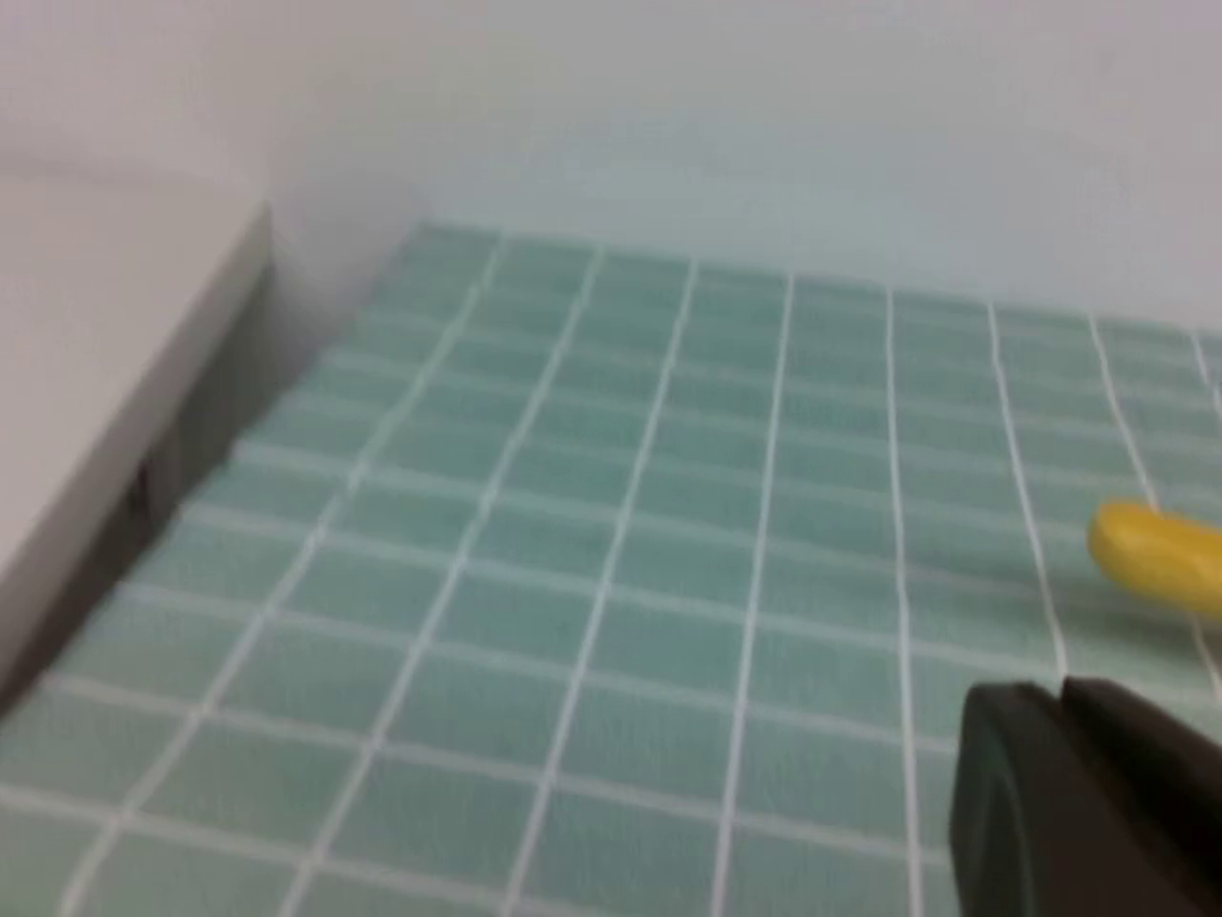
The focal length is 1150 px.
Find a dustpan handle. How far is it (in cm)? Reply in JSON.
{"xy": [1158, 554], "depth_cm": 32.8}
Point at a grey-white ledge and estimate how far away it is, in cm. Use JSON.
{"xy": [94, 381], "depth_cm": 49.8}
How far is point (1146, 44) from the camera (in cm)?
53.4
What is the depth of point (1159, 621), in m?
0.413
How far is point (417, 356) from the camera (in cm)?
53.8
